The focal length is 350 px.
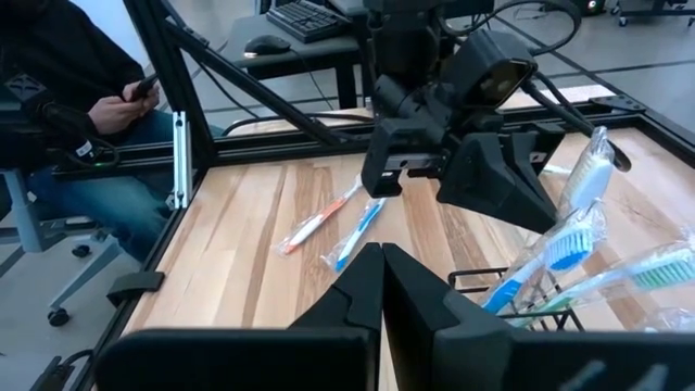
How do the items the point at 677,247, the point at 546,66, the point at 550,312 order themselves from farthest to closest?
the point at 546,66 > the point at 550,312 > the point at 677,247

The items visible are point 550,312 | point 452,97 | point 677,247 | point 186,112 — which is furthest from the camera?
point 186,112

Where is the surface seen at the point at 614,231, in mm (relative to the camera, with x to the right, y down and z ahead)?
(313, 42, 409)

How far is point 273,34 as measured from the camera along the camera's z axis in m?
1.025

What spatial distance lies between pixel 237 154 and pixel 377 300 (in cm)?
58.1

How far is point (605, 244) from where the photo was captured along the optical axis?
0.395 meters

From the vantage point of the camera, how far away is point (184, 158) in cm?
54.1

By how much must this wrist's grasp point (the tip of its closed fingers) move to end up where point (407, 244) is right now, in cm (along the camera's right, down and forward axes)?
(6.3, 4.0, 31.8)

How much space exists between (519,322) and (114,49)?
1382 mm

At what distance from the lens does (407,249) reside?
0.421m

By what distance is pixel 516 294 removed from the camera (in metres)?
0.226

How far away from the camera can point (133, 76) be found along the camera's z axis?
1.173 metres

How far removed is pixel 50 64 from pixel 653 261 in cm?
130.3

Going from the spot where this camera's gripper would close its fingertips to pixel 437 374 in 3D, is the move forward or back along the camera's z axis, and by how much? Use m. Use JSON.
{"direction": "back", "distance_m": 0.053}

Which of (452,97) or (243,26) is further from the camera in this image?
(243,26)

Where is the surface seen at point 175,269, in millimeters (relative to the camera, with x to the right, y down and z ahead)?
(-212, 90, 431)

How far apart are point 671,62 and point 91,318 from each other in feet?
14.124

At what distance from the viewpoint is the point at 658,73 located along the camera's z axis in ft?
9.146

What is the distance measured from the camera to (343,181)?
0.541 m

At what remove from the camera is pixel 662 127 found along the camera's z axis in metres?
0.539

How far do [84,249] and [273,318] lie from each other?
5.556 ft

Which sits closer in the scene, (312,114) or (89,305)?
(312,114)

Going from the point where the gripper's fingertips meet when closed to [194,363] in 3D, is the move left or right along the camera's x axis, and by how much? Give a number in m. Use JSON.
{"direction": "left", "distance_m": 0.026}

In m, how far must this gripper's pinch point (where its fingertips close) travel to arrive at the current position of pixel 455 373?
0.060

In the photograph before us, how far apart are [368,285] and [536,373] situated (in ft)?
0.140

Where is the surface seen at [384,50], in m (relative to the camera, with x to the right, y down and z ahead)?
(0.031, -0.120, 0.288)

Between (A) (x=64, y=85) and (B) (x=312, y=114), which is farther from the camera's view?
(A) (x=64, y=85)
